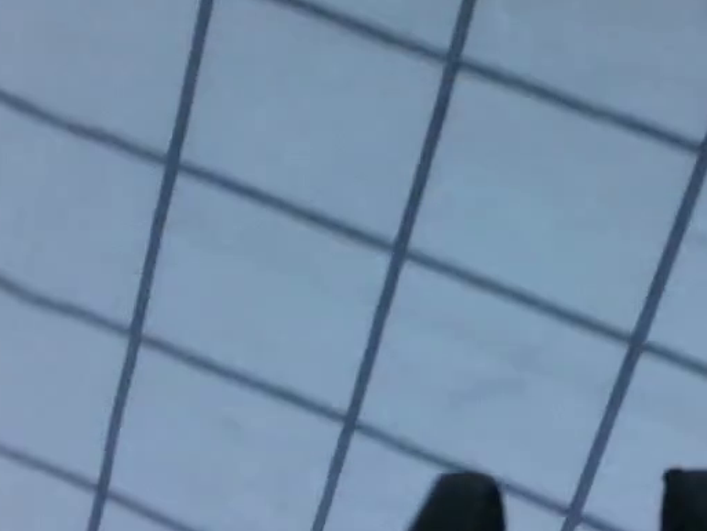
Tell me how far into the scene pixel (317, 330) sits, measured from the camera. Measure in cm. Round it. -> approx. 25 cm
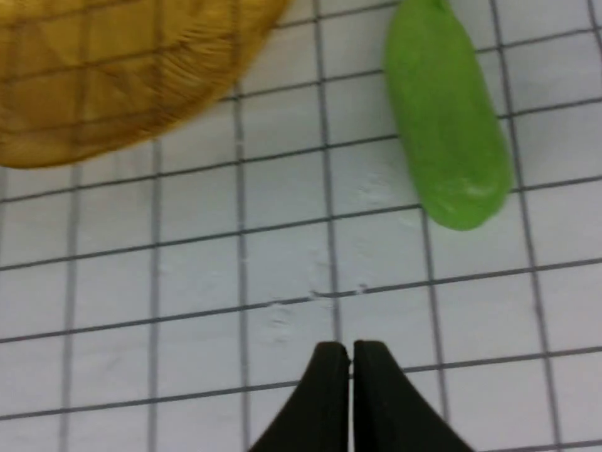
Tell me how far into the scene pixel (433, 126) sits, measured from the camera. Measure in cm. Round it. -> approx. 26 cm
